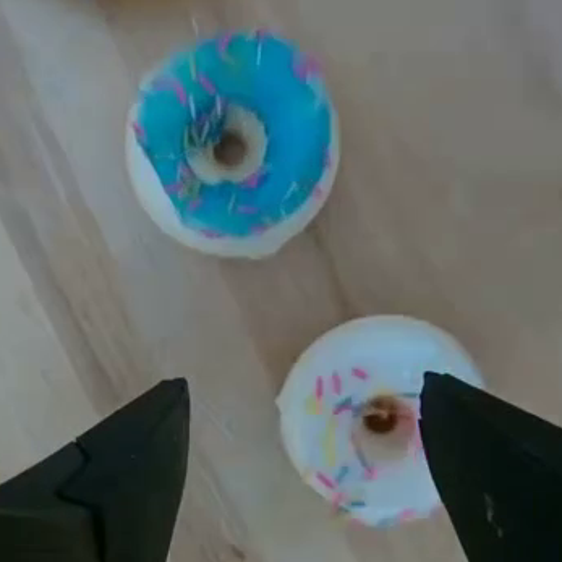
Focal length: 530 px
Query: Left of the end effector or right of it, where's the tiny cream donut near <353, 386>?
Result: right
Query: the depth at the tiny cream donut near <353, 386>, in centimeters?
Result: approximately 12.9 centimeters
